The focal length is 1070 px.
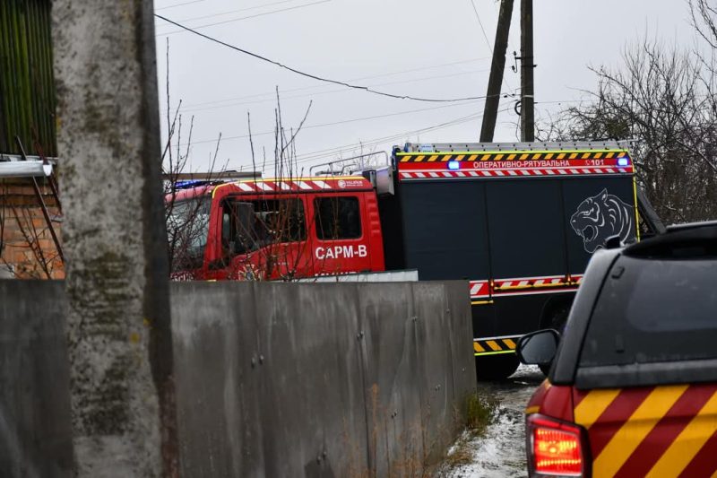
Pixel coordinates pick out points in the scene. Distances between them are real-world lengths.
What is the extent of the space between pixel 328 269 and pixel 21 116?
491 cm

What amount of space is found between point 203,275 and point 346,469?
4.32 metres

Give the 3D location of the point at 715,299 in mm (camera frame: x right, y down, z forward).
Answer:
(1131, 193, 3393)

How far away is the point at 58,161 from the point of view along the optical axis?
2.80m

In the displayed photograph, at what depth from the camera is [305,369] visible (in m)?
5.45

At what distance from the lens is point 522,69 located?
75.2 feet

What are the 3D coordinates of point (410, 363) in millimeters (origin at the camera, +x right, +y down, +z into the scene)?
(400, 950, 8172)

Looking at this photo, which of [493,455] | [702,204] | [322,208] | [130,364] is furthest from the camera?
[702,204]

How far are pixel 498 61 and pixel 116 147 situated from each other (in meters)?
20.1

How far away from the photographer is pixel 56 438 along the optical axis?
318cm

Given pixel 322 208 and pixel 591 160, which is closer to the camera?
pixel 322 208

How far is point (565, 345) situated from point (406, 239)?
1084 cm

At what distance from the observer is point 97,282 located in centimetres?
274

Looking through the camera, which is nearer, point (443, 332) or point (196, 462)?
point (196, 462)

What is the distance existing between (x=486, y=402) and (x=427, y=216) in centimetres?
356

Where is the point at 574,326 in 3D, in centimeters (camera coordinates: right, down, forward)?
(68, 27, 335)

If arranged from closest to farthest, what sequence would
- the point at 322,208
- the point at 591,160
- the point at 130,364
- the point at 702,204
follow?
1. the point at 130,364
2. the point at 322,208
3. the point at 591,160
4. the point at 702,204

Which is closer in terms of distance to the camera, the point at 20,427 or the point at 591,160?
the point at 20,427

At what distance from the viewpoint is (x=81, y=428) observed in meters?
2.72

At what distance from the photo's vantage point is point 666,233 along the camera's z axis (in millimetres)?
3510

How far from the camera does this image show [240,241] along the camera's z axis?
35.1 ft

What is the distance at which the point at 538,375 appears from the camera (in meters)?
16.9

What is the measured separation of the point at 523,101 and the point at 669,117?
4.92m
